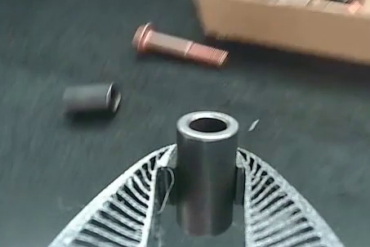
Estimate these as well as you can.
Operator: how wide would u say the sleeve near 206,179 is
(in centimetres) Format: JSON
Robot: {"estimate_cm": 2.0}
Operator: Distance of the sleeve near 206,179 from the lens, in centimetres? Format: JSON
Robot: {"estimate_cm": 11.5}
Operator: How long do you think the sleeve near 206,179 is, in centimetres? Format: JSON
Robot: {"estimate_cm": 4.2}
